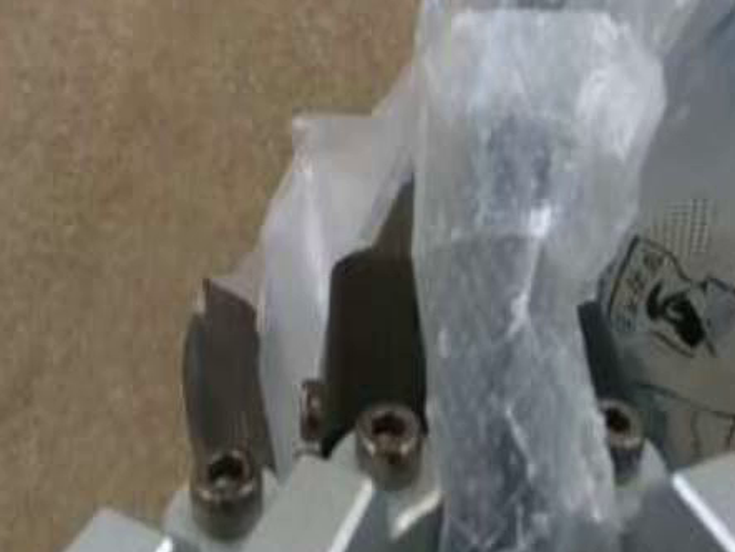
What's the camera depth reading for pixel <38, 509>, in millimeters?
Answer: It's 384 mm away.
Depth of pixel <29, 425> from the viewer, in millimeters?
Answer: Estimated at 395 mm.
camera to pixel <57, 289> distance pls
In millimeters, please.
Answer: Close to 417 mm.
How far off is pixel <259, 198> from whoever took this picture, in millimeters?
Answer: About 451 mm.
